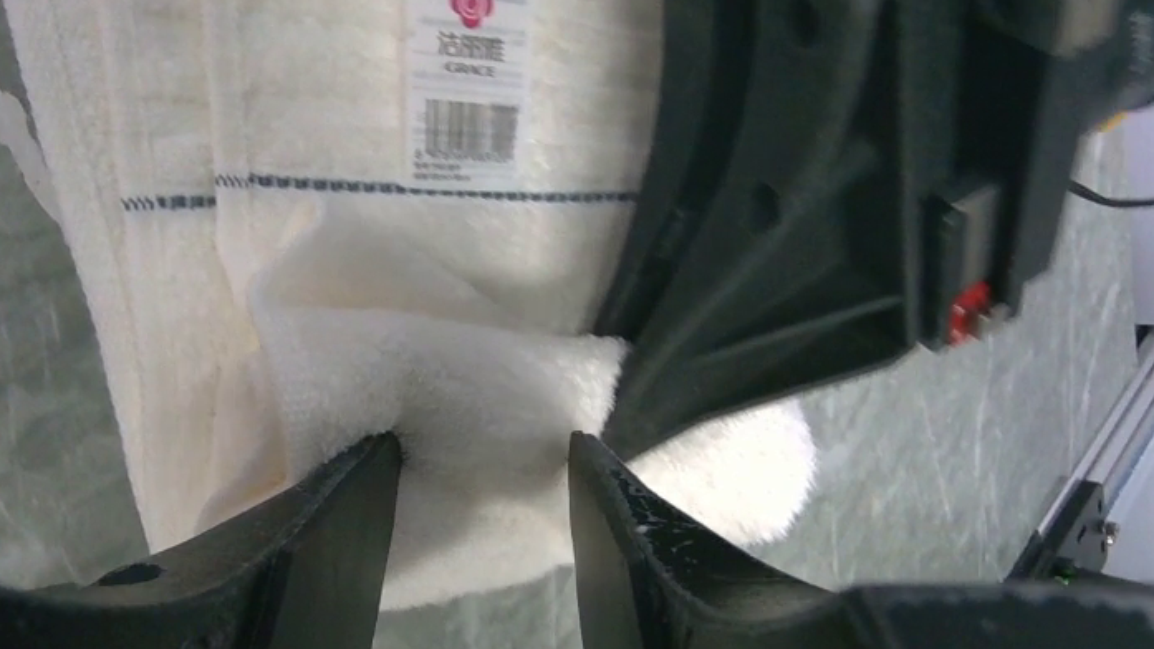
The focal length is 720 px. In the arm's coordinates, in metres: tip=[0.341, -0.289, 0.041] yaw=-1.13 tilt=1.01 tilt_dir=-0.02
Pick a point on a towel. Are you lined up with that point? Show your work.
Towel: pixel (343, 212)
Where the gripper would land if lowered straight down: (480, 445)
Gap right in the image ≈ -0.022 m
Gap up in the image ≈ 0.049 m
Image right, in the arm's axes = (cos(yaw), sin(yaw)) = (cos(-1.13), sin(-1.13)) = (0.427, -0.904)
Image up, in the arm's axes = (-sin(yaw), cos(yaw)) = (0.904, 0.427)
Move = gap right × image right + gap up × image up = -0.022 × (0.427, -0.904) + 0.049 × (0.904, 0.427) = (0.035, 0.041) m
New position = tip + move = (0.341, -0.289) + (0.035, 0.041) = (0.376, -0.248) m
Length of the move = √(0.035² + 0.041²) = 0.054 m
Lined up (within 0.02 m)? 0.054 ≥ 0.02, so no
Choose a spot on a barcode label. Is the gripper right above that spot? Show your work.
Barcode label: pixel (469, 129)
Where the gripper would land if lowered straight down: (480, 445)
Gap right in the image ≈ 0.005 m
Gap up in the image ≈ 0.069 m
Image right, in the arm's axes = (cos(yaw), sin(yaw)) = (cos(-1.13), sin(-1.13)) = (0.427, -0.904)
Image up, in the arm's axes = (-sin(yaw), cos(yaw)) = (0.904, 0.427)
Move = gap right × image right + gap up × image up = 0.005 × (0.427, -0.904) + 0.069 × (0.904, 0.427) = (0.065, 0.025) m
New position = tip + move = (0.341, -0.289) + (0.065, 0.025) = (0.406, -0.264) m
Length of the move = √(0.065² + 0.025²) = 0.070 m
Lined up (within 0.02 m)? 0.070 ≥ 0.02, so no
